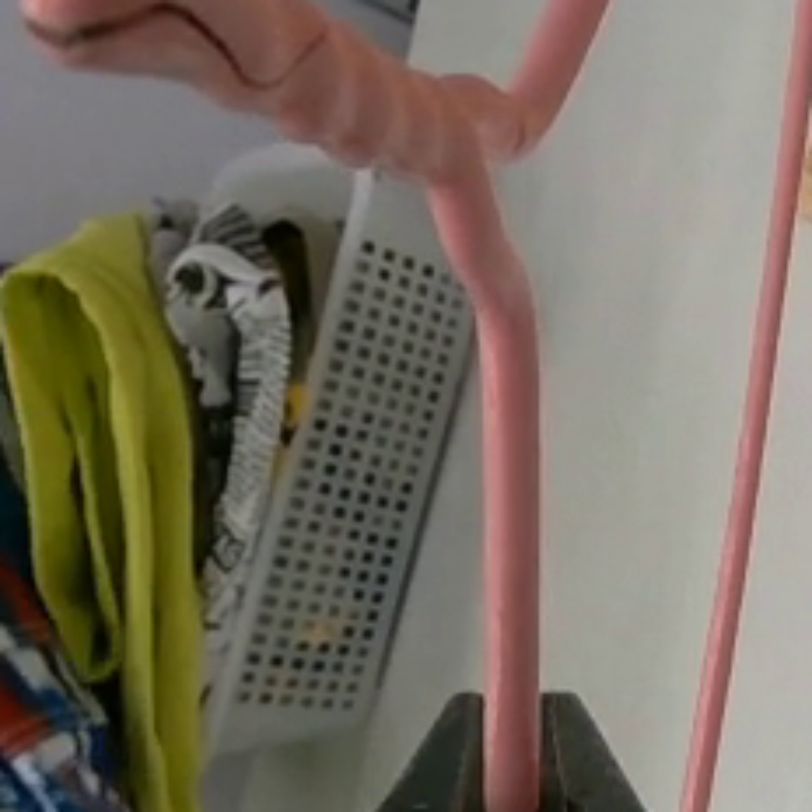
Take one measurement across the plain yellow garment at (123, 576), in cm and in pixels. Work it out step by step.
Real size ≈ 7.3 cm
Edge pixels: (40, 588), (189, 567)
Size in pixels = sqrt((189 - 40)^2 + (588 - 567)^2) = 150 px
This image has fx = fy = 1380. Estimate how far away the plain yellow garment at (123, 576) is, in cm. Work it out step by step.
Distance from the camera = focal length * real size / size in pixels = 1380 * 7.3 / 150 = 67.2 cm
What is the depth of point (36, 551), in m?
0.632
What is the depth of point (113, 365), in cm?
58.2
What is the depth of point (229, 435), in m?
0.643
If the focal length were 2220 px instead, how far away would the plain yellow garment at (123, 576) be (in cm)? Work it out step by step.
Distance from the camera = focal length * real size / size in pixels = 2220 * 7.3 / 150 = 108.0 cm
